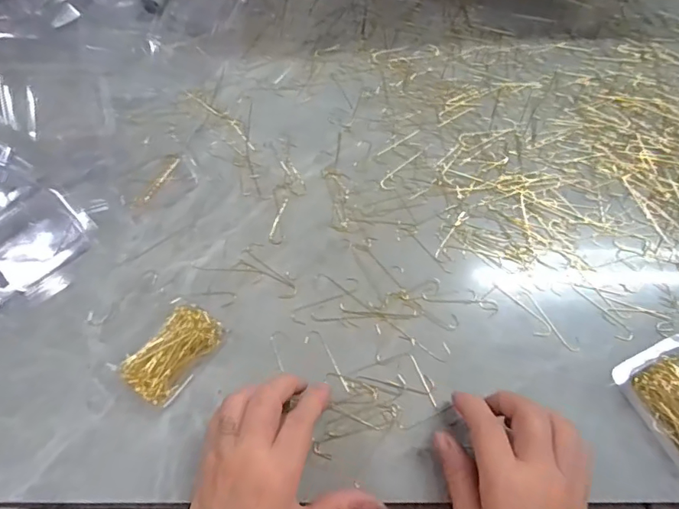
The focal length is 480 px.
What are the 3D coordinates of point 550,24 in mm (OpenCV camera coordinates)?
(250, -273, 564)

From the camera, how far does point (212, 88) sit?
517 millimetres

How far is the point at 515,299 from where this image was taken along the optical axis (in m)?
0.401

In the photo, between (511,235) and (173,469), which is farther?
(511,235)

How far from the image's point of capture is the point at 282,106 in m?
0.504

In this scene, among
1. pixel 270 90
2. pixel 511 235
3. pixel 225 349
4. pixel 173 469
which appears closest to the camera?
pixel 173 469

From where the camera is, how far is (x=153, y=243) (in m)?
0.428

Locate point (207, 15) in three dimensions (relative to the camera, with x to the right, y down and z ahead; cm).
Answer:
(-15.0, -27.3, 55.5)

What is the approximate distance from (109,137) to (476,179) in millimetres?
360

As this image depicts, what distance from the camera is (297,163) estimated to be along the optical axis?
47.0 centimetres

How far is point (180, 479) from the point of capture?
1.117ft

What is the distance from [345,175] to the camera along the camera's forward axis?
46.1cm

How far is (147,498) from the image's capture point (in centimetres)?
33.8

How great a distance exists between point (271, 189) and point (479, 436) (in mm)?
277

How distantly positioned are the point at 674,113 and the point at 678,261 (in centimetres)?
18.4

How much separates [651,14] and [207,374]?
64.3cm

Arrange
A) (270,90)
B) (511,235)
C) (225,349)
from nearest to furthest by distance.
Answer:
(225,349) → (511,235) → (270,90)

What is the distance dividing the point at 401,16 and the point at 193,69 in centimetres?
24.9

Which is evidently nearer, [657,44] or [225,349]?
[225,349]

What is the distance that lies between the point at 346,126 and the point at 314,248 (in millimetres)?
144

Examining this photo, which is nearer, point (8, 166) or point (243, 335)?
point (243, 335)

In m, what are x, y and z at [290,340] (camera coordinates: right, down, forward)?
(-0.038, 0.068, 0.385)

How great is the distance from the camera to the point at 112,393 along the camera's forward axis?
368 millimetres
